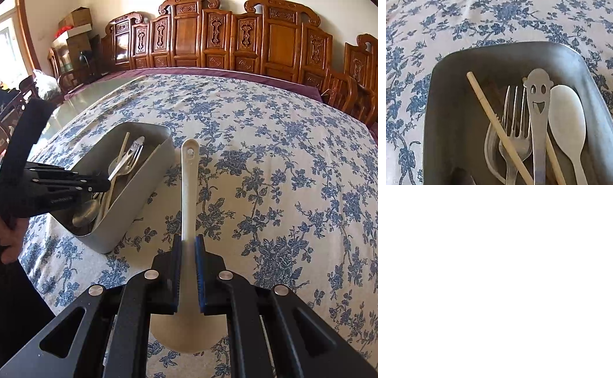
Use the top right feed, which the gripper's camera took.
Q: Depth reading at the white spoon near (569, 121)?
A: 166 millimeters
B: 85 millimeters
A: A
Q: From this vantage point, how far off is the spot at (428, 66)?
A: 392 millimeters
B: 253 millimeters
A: B
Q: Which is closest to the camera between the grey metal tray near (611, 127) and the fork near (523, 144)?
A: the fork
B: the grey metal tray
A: B
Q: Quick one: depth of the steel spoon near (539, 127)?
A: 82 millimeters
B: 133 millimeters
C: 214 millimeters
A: B
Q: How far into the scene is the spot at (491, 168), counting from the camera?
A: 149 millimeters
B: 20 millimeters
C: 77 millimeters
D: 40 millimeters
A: A
